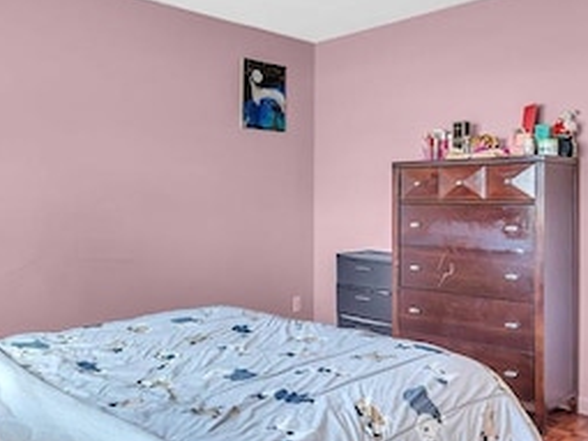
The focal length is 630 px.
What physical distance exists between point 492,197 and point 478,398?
1488 millimetres

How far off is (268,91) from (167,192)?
1.08 m

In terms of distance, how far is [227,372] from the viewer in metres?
1.95

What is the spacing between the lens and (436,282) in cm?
337

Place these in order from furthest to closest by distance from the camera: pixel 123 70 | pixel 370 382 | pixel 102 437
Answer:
1. pixel 123 70
2. pixel 370 382
3. pixel 102 437

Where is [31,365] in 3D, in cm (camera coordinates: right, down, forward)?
(-84, 47, 205)

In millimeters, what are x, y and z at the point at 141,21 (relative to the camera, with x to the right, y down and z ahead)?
(-891, -1173, 3756)

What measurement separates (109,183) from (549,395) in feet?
8.61

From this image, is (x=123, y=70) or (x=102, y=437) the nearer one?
(x=102, y=437)

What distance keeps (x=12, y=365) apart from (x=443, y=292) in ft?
7.12

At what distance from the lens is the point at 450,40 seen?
3.83 metres

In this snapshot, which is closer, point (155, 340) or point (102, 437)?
point (102, 437)

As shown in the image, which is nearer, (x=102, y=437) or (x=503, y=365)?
(x=102, y=437)

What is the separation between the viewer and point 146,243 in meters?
3.81

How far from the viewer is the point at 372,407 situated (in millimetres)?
1616

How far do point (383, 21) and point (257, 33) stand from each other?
0.87 metres

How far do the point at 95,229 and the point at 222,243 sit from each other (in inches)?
34.6

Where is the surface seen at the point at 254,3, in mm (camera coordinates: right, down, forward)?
(-228, -1317, 3828)

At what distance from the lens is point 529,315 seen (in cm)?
297

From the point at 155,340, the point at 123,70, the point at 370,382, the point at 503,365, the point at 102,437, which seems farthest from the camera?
the point at 123,70

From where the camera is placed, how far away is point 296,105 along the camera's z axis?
15.1 ft

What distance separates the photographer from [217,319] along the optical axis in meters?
2.74

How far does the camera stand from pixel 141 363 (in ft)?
6.87
